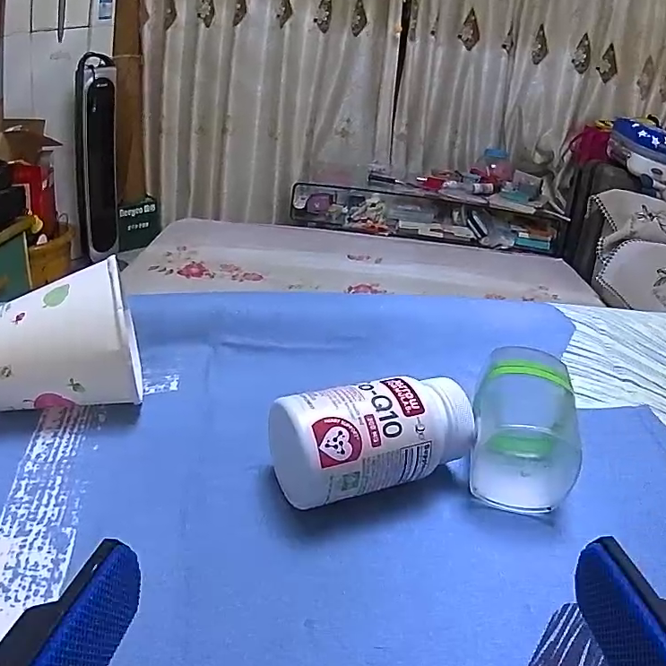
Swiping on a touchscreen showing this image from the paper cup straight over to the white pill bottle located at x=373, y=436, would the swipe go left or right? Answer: right
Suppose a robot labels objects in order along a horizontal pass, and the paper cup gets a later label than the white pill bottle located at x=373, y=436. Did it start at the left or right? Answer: right
